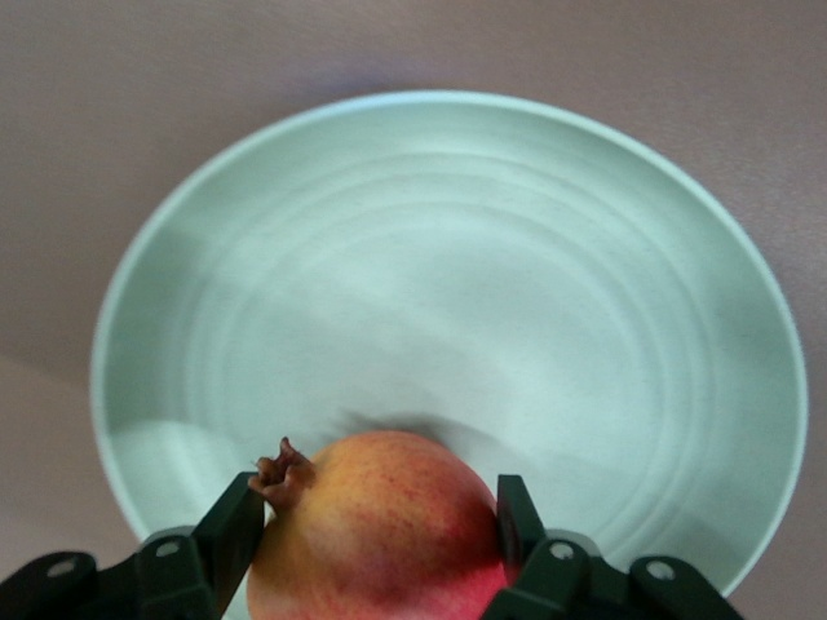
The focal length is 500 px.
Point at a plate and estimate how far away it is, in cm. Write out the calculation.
Location: (481, 271)
Edge pixels: (107, 295), (802, 361)
Apparent size = √((802 − 107)² + (361 − 295)²) = 698 px
Actual size ≈ 20.8 cm
Distance from the camera = focal length × actual size / apparent size = 500 × 20.8 / 698 = 14.9 cm
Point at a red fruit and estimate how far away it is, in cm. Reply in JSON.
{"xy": [383, 528], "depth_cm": 12.6}
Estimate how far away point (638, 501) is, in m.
0.184
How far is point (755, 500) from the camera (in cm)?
16.5
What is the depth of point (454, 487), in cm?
13.9
